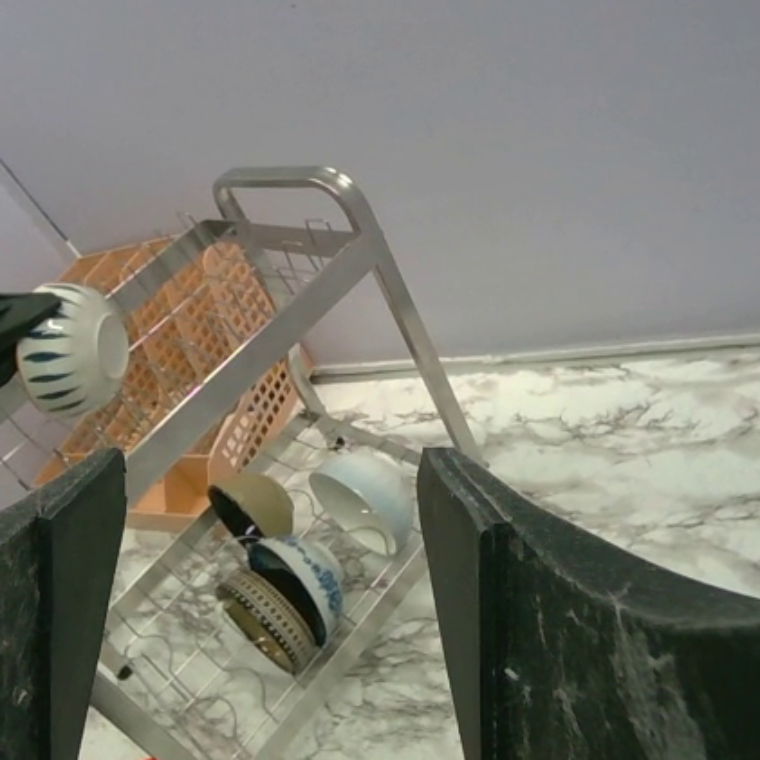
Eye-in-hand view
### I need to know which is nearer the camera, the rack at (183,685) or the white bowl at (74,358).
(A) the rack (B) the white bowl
B

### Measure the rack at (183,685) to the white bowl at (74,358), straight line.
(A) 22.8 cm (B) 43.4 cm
B

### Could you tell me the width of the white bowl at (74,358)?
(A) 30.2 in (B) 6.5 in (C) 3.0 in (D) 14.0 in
C

